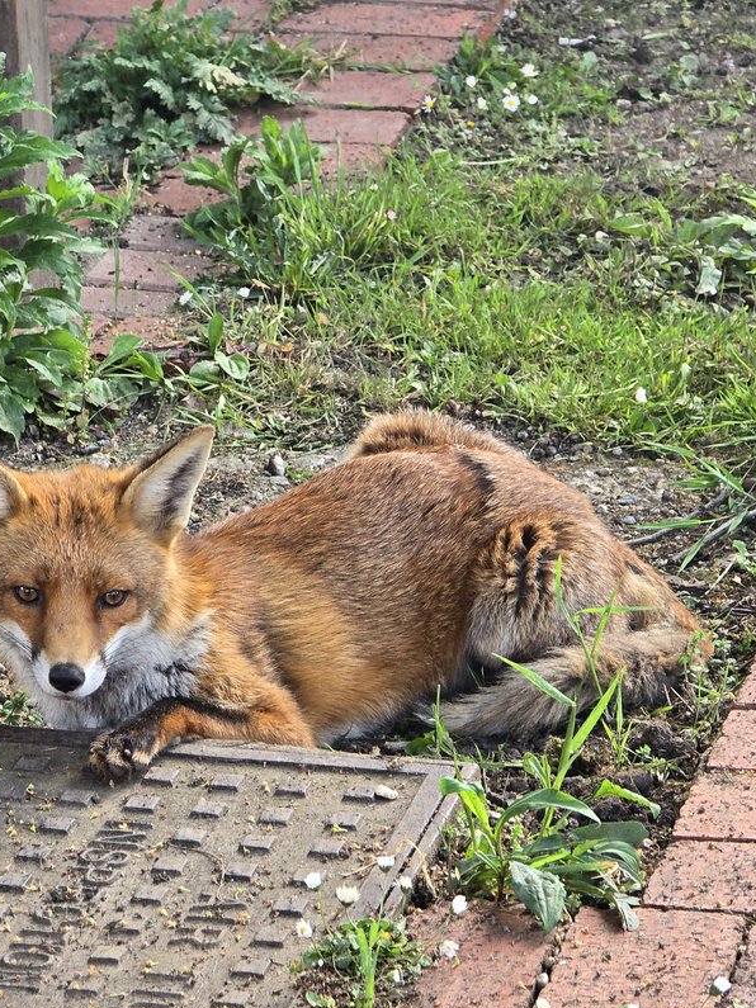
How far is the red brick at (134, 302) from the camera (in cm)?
619.5
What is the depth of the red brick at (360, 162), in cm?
684.4
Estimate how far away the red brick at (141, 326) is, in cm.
600.4
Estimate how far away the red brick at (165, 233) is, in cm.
659.0
